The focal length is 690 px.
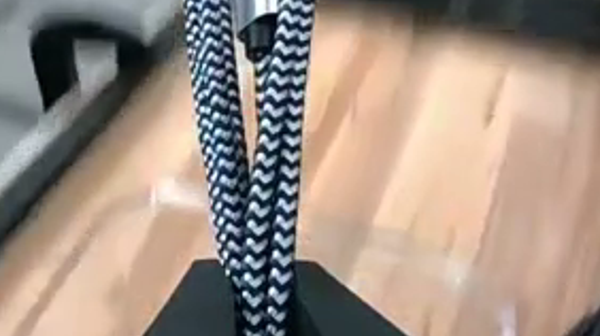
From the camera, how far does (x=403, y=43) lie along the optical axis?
523 mm

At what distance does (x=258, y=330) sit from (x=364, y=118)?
15.32 inches

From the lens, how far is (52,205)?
0.40m

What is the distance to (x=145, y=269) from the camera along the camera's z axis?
370mm

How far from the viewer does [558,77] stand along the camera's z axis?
49.5 cm

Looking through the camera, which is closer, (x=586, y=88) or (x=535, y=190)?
(x=535, y=190)

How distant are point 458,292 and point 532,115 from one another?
155 millimetres

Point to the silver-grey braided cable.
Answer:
[252, 45]

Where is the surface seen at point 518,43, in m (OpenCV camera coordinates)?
(0.156, -0.090, 0.524)

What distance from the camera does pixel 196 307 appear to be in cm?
8.5

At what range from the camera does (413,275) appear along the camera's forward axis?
37.3cm

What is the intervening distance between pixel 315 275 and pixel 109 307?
278 mm

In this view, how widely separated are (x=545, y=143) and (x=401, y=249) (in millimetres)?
129

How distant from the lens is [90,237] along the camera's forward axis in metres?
0.39

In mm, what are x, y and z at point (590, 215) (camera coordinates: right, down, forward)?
(160, 27, 406)

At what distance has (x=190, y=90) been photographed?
482 millimetres

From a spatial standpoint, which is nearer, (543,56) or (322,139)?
(322,139)

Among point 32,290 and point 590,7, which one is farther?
point 590,7
